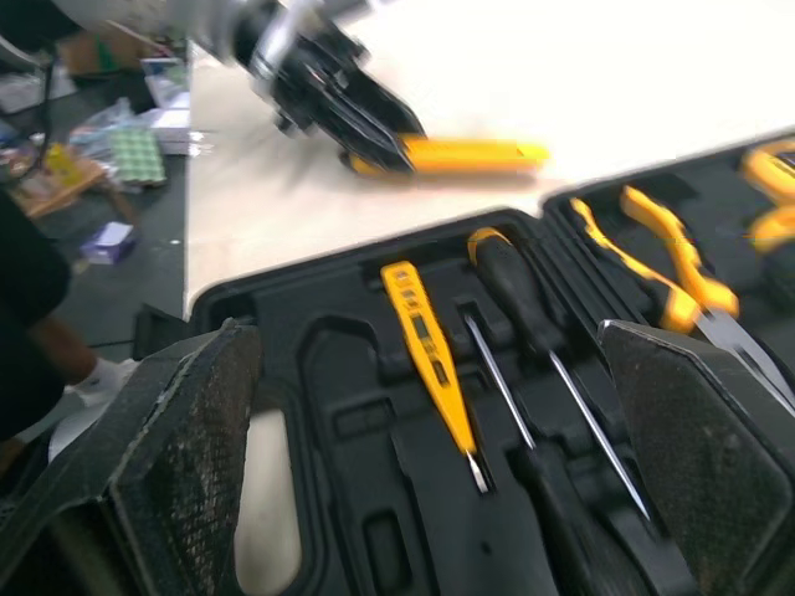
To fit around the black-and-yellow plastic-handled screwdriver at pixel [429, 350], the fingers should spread 1.5 cm.
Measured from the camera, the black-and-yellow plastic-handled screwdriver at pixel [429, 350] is 22.4 cm away.
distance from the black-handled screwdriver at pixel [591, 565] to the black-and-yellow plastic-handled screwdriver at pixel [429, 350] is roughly 10.5 cm
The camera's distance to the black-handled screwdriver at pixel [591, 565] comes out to 15.6 cm.
